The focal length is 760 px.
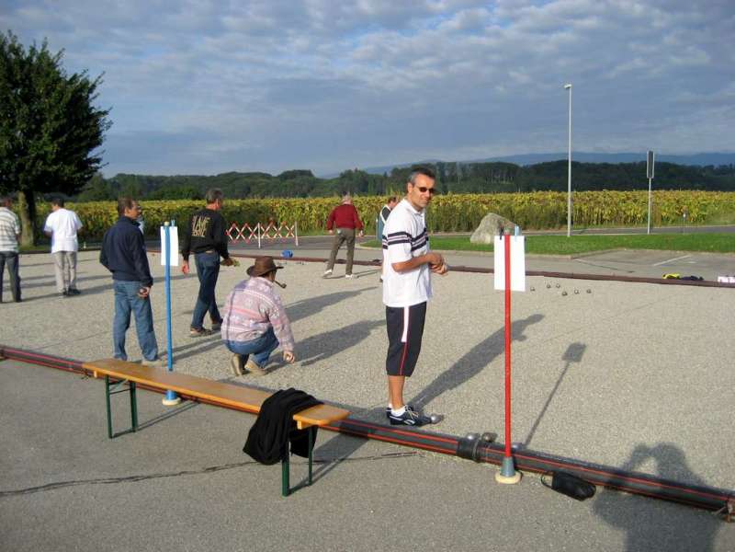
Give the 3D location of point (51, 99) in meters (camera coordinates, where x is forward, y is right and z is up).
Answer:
(29.77, -12.42, 6.92)

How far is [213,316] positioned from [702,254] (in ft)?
52.3

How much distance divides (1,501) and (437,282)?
1126 centimetres

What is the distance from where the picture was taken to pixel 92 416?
652 cm

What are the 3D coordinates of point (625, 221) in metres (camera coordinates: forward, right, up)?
(43.66, 14.87, 3.16)

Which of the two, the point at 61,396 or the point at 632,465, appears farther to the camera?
the point at 61,396

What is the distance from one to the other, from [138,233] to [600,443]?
510cm

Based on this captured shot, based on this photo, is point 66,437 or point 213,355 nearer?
point 66,437

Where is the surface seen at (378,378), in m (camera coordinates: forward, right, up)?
(7.60, 0.11, -1.03)

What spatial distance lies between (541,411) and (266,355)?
289 cm

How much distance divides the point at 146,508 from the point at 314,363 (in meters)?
3.85

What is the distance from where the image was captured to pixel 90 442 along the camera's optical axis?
582 cm

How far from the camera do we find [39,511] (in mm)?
4555

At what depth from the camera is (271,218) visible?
44281mm

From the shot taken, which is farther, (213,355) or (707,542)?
(213,355)

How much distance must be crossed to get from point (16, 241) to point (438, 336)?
26.6ft

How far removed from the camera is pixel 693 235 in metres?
25.6

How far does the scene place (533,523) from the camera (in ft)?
13.9

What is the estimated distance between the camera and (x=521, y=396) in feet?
22.2

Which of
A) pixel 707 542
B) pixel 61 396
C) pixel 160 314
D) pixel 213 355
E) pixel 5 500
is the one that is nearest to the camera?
pixel 707 542

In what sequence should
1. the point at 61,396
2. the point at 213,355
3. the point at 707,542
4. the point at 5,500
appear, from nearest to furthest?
the point at 707,542 → the point at 5,500 → the point at 61,396 → the point at 213,355

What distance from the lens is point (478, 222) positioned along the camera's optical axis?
40938 millimetres

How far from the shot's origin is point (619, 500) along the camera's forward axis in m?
4.48
